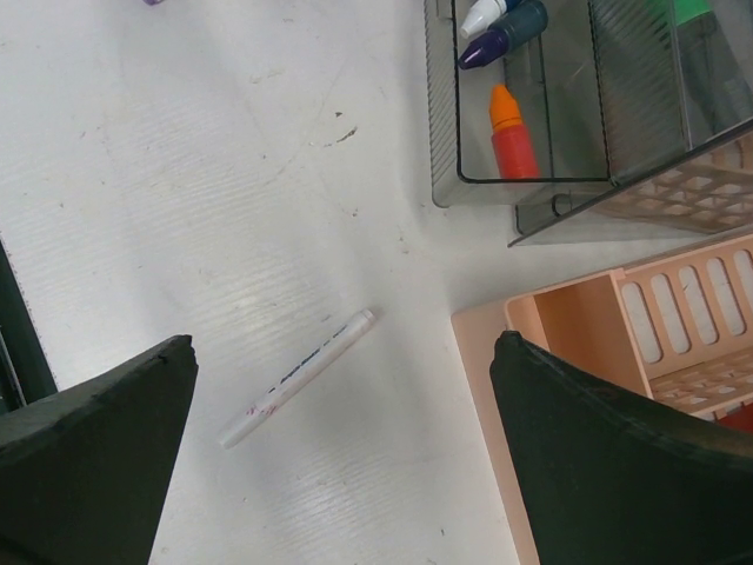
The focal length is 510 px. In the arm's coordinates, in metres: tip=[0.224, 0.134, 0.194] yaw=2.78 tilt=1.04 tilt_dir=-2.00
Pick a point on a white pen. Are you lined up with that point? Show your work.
White pen: at (355, 328)
Going straight down, the gripper lands at: (315, 357)
Gap right in the picture ~ 0.026 m
Gap up in the picture ~ 0.018 m
Picture right, in the arm's axes = (cos(yaw), sin(yaw)) = (cos(2.78), sin(2.78)) = (-0.935, 0.354)
Picture up, in the arm's axes = (-sin(yaw), cos(yaw)) = (-0.354, -0.935)
Move = gap right * picture right + gap up * picture up = 0.026 * (-0.935, 0.354) + 0.018 * (-0.354, -0.935) = (-0.031, -0.008) m
New position = tip + move = (0.224, 0.134) + (-0.031, -0.008) = (0.193, 0.126) m
Distance to move = sqrt((-0.031)**2 + (-0.008)**2) = 0.032 m
Lined up (within 0.02 m)? 0.032 >= 0.02, so no
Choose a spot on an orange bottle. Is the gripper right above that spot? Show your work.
Orange bottle: at (511, 138)
Going straight down, the gripper lands at: (315, 357)
Gap right in the picture ~ 0.105 m
Gap up in the picture ~ 0.120 m
Picture right, in the arm's axes = (cos(yaw), sin(yaw)) = (cos(2.78), sin(2.78)) = (-0.935, 0.354)
Picture up, in the arm's axes = (-sin(yaw), cos(yaw)) = (-0.354, -0.935)
Move = gap right * picture right + gap up * picture up = 0.105 * (-0.935, 0.354) + 0.120 * (-0.354, -0.935) = (-0.141, -0.075) m
New position = tip + move = (0.224, 0.134) + (-0.141, -0.075) = (0.083, 0.059) m
Distance to move = sqrt((-0.141)**2 + (-0.075)**2) = 0.160 m
Lined up (within 0.02 m)? 0.160 >= 0.02, so no
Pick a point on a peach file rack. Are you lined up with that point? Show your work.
Peach file rack: at (705, 326)
Going straight down, the gripper lands at: (315, 357)
Gap right in the picture ~ 0.280 m
Gap up in the picture ~ 0.022 m
Picture right, in the arm's axes = (cos(yaw), sin(yaw)) = (cos(2.78), sin(2.78)) = (-0.935, 0.354)
Picture up, in the arm's axes = (-sin(yaw), cos(yaw)) = (-0.354, -0.935)
Move = gap right * picture right + gap up * picture up = 0.280 * (-0.935, 0.354) + 0.022 * (-0.354, -0.935) = (-0.270, 0.079) m
New position = tip + move = (0.224, 0.134) + (-0.270, 0.079) = (-0.046, 0.213) m
Distance to move = sqrt((-0.270)**2 + 0.079**2) = 0.281 m
Lined up (within 0.02 m)? 0.281 >= 0.02, so no
